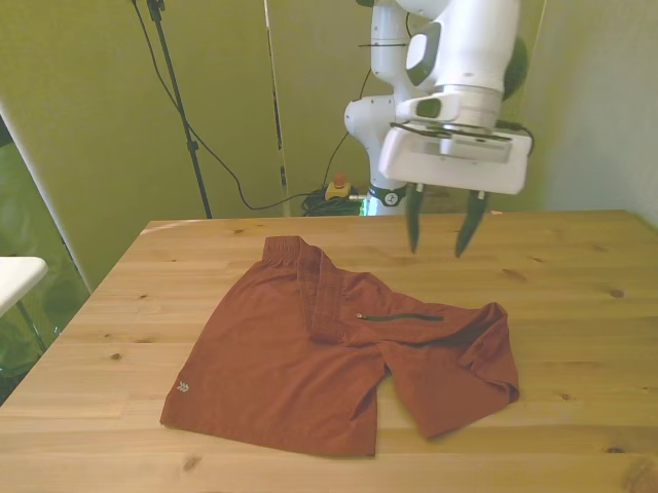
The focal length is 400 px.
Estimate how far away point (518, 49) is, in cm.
56.8
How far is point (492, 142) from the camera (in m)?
0.530
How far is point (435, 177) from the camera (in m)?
0.536
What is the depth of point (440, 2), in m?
0.677
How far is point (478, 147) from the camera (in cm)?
53.0
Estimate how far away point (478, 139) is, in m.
0.522
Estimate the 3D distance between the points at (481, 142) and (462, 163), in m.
0.037
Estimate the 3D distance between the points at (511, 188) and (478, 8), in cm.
22.7
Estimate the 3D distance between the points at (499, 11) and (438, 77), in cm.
9.3
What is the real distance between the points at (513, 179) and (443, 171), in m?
0.099
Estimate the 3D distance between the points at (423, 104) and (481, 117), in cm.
7.4
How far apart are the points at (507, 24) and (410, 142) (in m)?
0.171
